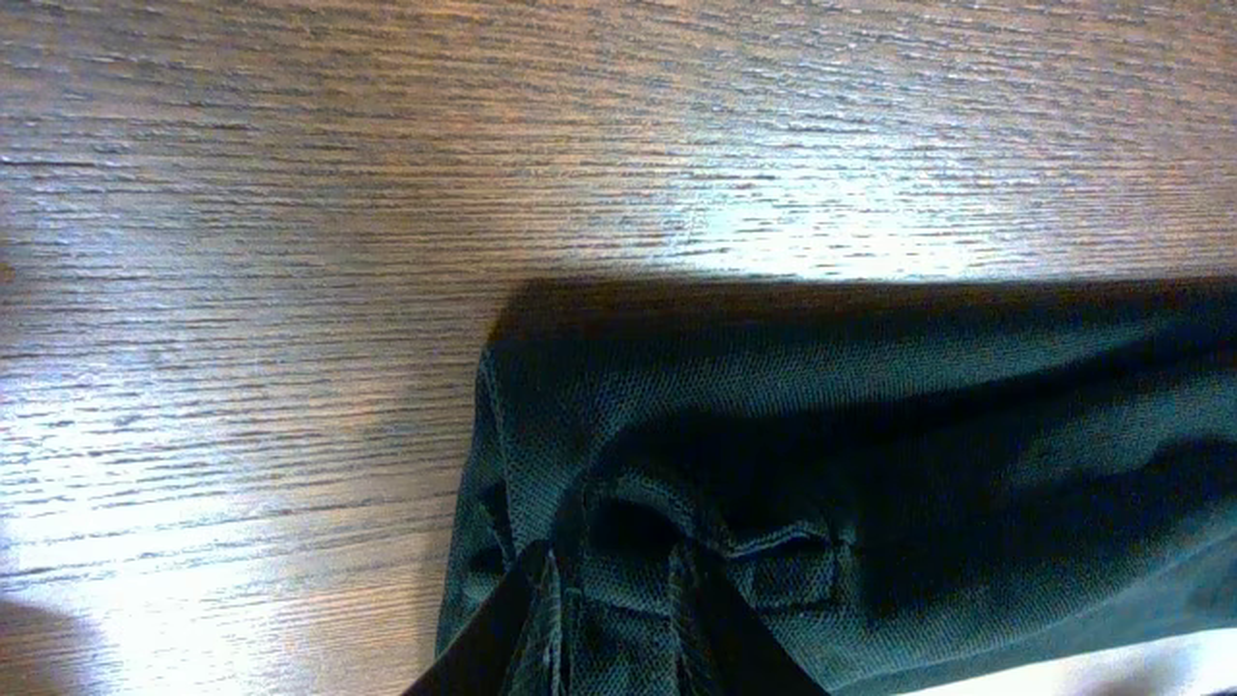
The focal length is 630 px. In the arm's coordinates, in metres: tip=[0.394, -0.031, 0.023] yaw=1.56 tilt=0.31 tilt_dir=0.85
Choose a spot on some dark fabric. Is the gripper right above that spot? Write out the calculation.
Dark fabric: pixel (942, 480)
Going straight down, the gripper lands at: (594, 488)
Error right in the image ≈ 0.075 m
Error up in the image ≈ -0.018 m
Image right, in the arm's axes = (cos(yaw), sin(yaw)) = (cos(1.56), sin(1.56)) = (0.011, 1.000)
Image up, in the arm's axes = (-sin(yaw), cos(yaw)) = (-1.000, 0.011)
Move = error right × image right + error up × image up = 0.075 × (0.011, 1.000) + (-0.018) × (-1.000, 0.011) = (0.019, 0.075) m
Goal = tip + move = (0.394, -0.031) + (0.019, 0.075) = (0.413, 0.044) m
Distance to move = √(0.019² + 0.075²) = 0.077 m
Lined up (within 0.02 m)? 0.077 ≥ 0.02, so no
